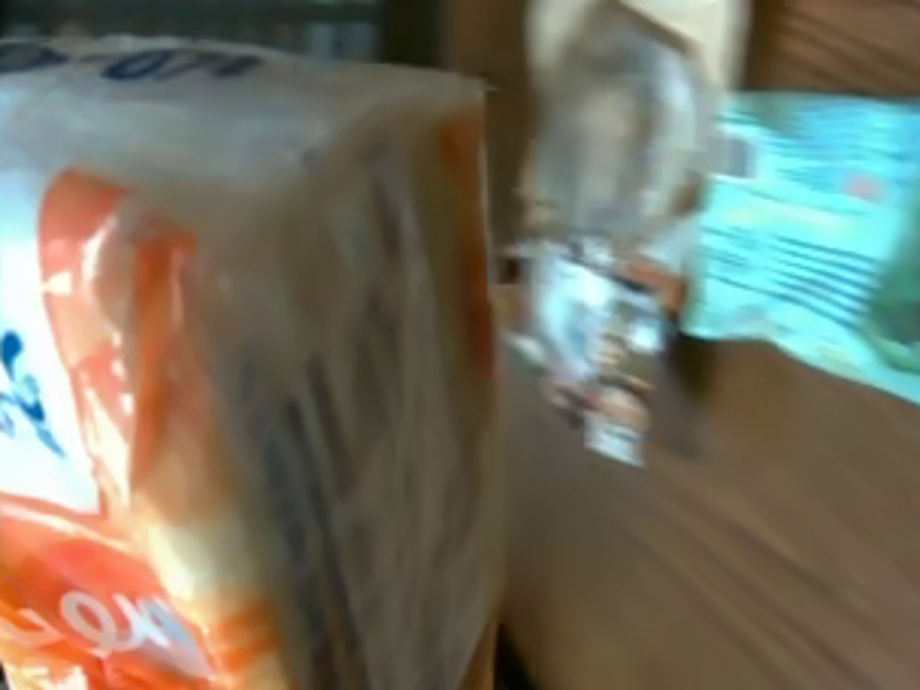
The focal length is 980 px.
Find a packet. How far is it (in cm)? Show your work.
Location: (864, 186)
Edges: (823, 368), (903, 101)
Size in pixels = √((903 - 823)² + (368 - 101)²) = 279 px
True size ≈ 6.5 cm
Depth = focal length × true size / size in pixels = 980 × 6.5 / 279 = 22.8 cm
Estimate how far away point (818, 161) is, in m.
0.257
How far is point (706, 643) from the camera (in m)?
0.370
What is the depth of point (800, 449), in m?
0.309
